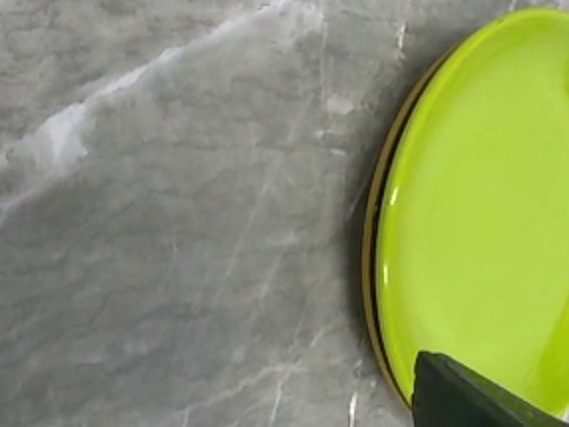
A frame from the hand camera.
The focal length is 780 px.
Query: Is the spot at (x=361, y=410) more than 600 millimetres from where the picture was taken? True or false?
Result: False
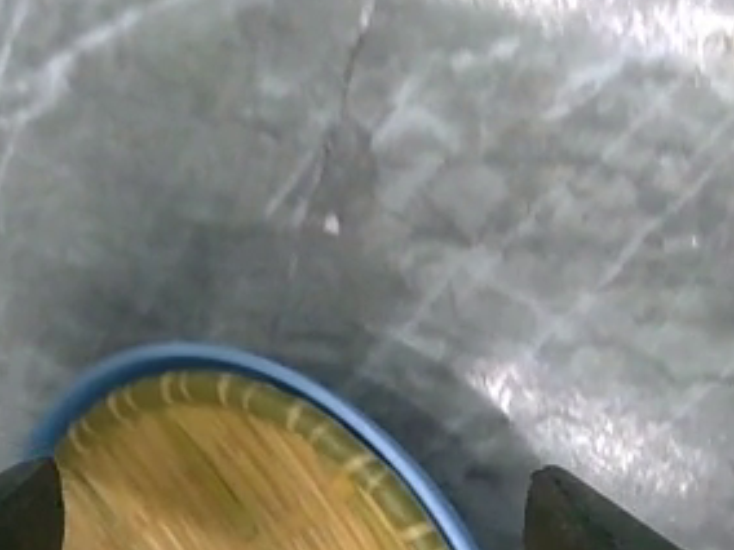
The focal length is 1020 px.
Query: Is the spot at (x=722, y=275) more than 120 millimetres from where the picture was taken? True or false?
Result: True
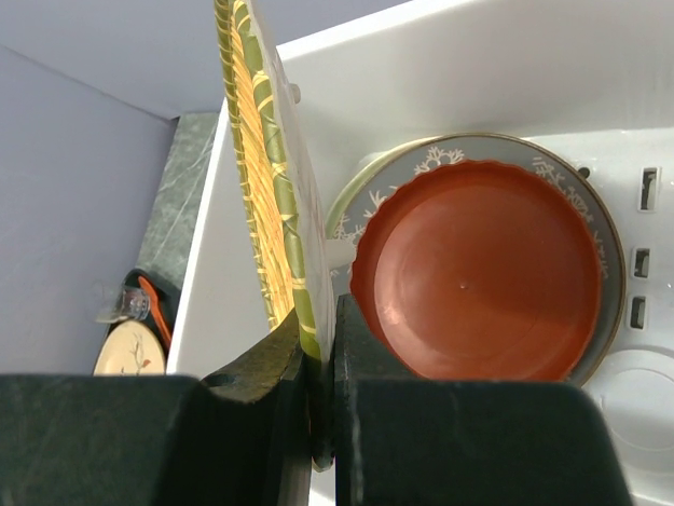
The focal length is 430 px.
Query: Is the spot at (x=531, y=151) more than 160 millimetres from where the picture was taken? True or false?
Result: True
